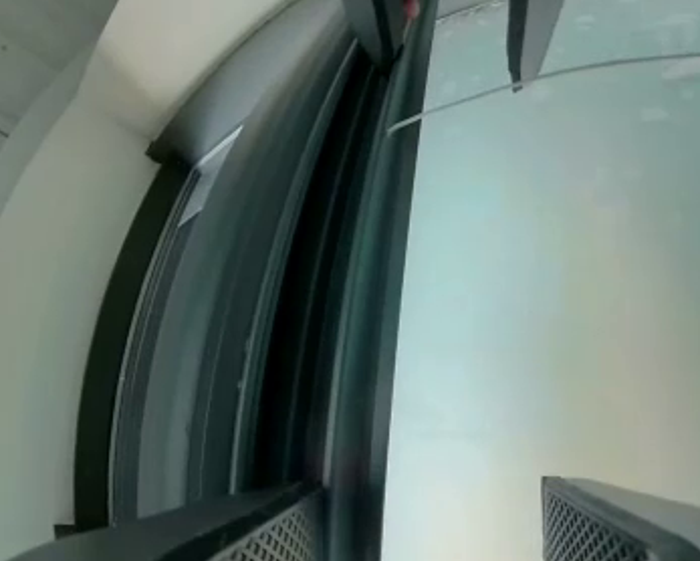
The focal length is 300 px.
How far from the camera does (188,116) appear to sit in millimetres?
660

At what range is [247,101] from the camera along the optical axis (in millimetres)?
604

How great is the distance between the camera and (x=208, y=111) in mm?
642

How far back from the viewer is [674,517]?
0.03 metres

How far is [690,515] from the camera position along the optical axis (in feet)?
0.08

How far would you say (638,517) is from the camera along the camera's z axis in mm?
32

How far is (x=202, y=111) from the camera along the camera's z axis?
64.4cm

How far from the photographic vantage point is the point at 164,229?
2.414ft
